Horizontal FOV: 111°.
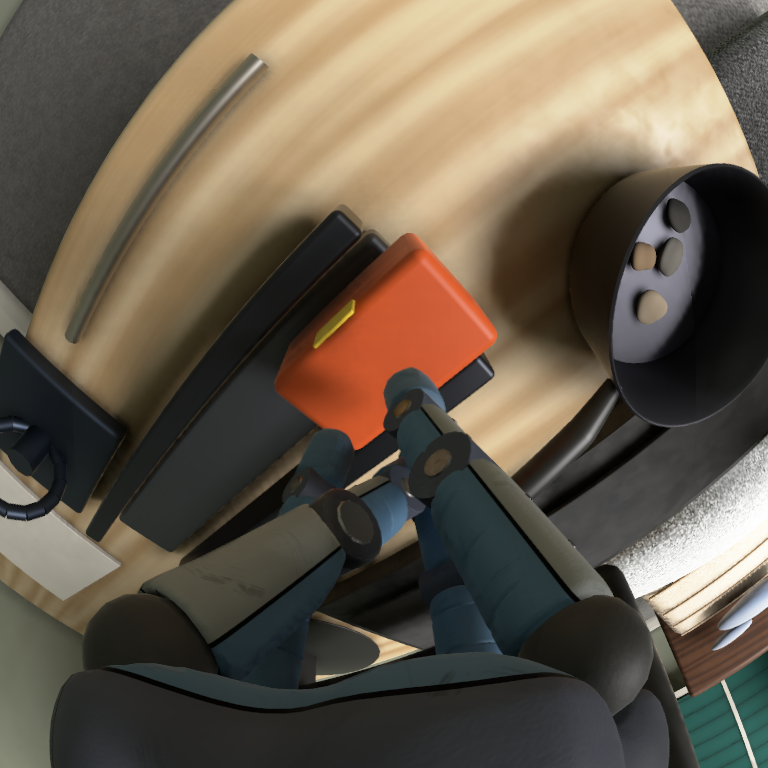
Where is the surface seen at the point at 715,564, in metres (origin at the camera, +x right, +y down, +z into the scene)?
(1.186, 0.646, 0.965)

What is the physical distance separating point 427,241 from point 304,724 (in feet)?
0.854

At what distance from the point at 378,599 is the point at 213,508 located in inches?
8.95

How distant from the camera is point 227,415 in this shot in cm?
28.6

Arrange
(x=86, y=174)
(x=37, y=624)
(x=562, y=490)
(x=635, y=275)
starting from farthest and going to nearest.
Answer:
(x=86, y=174), (x=37, y=624), (x=562, y=490), (x=635, y=275)

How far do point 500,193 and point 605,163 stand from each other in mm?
86

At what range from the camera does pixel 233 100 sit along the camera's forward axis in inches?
7.39

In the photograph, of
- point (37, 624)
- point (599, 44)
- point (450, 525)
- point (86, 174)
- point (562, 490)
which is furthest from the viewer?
point (86, 174)

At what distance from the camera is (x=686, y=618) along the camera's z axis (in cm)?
121.1

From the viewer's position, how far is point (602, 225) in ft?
0.691

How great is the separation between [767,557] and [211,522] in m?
2.138

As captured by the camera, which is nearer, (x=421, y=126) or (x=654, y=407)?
(x=421, y=126)

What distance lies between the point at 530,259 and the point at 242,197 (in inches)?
7.92

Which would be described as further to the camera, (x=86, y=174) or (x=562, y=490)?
(x=86, y=174)

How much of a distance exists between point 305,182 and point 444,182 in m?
0.089

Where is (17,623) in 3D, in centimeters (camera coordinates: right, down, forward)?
(-88.9, 58.1, 53.8)

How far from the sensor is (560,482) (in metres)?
0.337

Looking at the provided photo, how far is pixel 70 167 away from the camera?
0.765 m

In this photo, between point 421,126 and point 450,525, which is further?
point 421,126

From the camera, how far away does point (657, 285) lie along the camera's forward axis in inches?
10.29

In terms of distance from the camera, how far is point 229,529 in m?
0.332

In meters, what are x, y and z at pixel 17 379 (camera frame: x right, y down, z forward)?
(-0.351, -0.004, 0.266)

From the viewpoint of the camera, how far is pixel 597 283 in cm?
21.0
